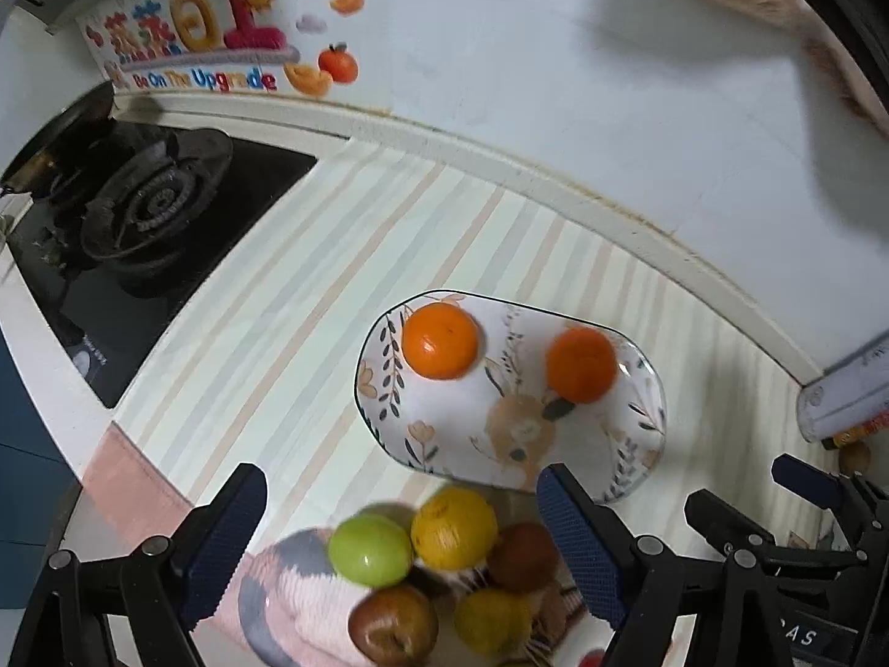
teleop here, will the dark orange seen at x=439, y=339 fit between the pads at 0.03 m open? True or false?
False.
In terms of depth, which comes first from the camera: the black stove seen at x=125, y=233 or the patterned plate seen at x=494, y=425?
The patterned plate.
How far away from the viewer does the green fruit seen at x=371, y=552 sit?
23 cm.
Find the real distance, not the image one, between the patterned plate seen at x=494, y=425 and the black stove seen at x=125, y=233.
50 cm.
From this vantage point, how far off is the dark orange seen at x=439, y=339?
28 cm.
